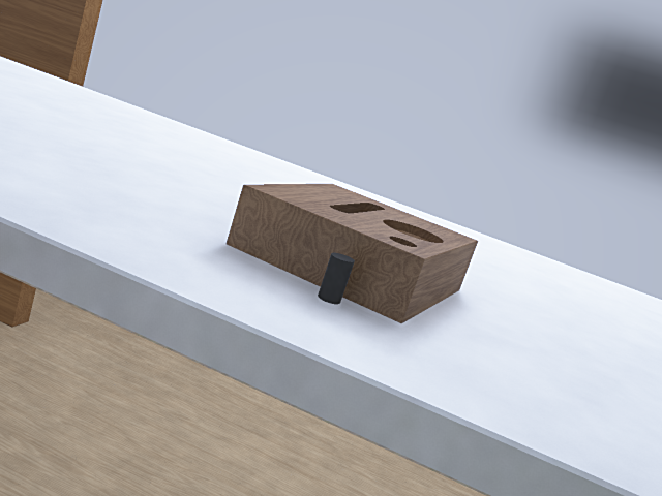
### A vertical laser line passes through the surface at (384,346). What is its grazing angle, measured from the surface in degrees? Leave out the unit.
90

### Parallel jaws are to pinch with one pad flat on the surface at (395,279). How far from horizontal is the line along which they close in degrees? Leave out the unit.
0

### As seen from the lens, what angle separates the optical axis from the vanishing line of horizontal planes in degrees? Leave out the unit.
13

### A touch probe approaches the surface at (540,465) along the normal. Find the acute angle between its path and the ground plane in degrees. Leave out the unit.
1

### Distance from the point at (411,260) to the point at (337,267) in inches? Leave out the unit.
2

